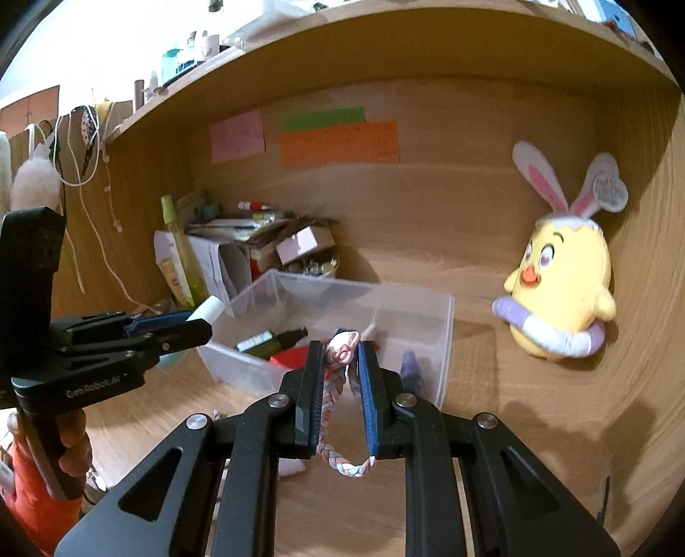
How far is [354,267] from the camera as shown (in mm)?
469

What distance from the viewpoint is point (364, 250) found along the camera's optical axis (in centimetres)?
44.8

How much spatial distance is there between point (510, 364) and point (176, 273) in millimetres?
535

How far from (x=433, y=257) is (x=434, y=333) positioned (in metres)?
0.14

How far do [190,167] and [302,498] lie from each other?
648mm

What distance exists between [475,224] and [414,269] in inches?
5.01

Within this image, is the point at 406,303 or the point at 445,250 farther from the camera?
the point at 445,250

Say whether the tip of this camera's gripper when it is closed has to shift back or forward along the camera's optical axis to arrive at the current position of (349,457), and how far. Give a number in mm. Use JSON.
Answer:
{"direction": "forward", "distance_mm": 76}

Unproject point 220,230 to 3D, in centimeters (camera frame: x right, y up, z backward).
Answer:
(-19.3, 9.0, -40.0)

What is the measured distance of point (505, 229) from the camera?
1.089 feet

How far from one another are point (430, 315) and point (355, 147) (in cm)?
27.0

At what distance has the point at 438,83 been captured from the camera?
26.8 cm

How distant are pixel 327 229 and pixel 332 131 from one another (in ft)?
0.55

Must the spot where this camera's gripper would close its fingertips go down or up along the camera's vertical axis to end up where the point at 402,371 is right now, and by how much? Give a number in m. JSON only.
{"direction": "down", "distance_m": 0.056}

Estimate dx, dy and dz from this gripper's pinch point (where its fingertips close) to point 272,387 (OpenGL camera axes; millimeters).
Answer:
(-66, -64, -112)

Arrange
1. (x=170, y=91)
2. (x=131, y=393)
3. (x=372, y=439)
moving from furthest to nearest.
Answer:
(x=131, y=393), (x=170, y=91), (x=372, y=439)

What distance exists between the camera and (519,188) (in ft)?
0.96

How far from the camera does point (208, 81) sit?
0.20m

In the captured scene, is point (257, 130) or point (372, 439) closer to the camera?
point (372, 439)

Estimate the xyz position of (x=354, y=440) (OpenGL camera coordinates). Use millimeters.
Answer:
(16, -148, -222)

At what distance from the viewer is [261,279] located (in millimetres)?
359

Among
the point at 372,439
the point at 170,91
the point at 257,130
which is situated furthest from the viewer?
the point at 257,130

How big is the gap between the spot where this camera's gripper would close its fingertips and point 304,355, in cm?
17.6

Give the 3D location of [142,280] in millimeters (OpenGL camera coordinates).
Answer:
(-407, 9, -444)

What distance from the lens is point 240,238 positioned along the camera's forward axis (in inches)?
14.33

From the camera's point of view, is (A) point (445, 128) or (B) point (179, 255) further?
(B) point (179, 255)

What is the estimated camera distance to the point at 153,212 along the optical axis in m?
0.44
